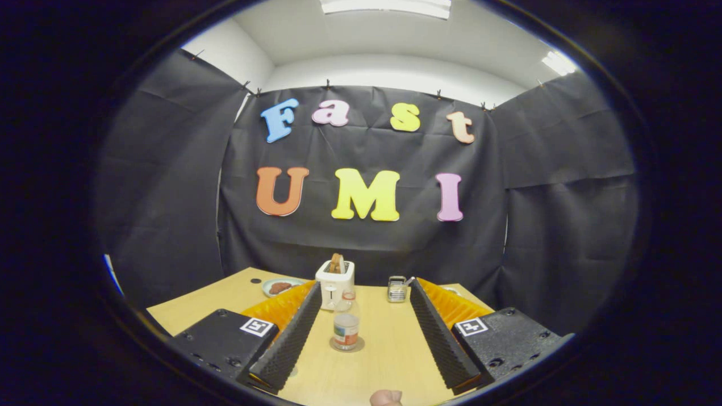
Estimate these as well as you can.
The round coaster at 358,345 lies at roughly 34 cm from the camera.
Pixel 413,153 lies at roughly 100 cm from the camera.
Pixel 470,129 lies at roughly 103 cm from the camera.
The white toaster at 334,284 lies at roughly 52 cm from the camera.
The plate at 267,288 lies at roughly 60 cm from the camera.
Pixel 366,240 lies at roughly 90 cm from the camera.
